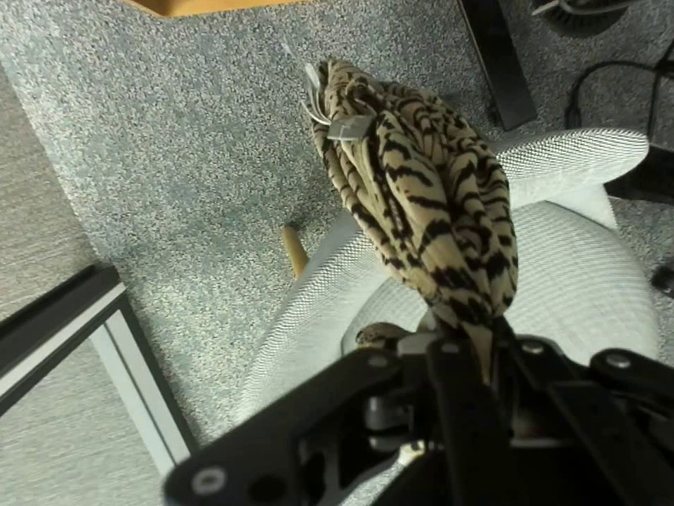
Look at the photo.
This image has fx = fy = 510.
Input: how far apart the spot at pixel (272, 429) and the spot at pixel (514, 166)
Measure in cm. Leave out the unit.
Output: 27.5
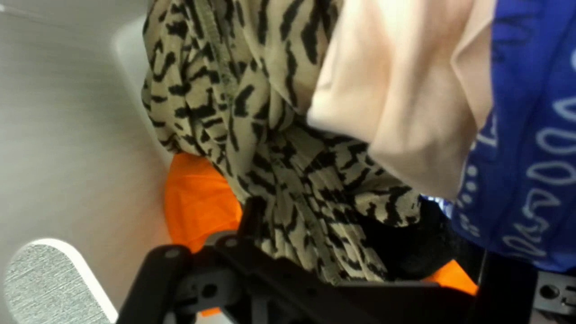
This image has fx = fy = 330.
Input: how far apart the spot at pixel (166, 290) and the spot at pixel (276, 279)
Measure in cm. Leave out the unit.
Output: 3.0
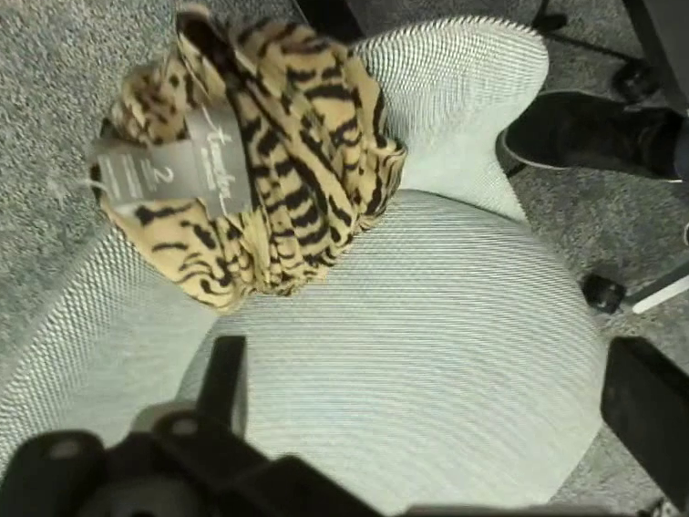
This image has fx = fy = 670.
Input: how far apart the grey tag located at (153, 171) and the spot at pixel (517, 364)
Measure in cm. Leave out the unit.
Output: 49.9
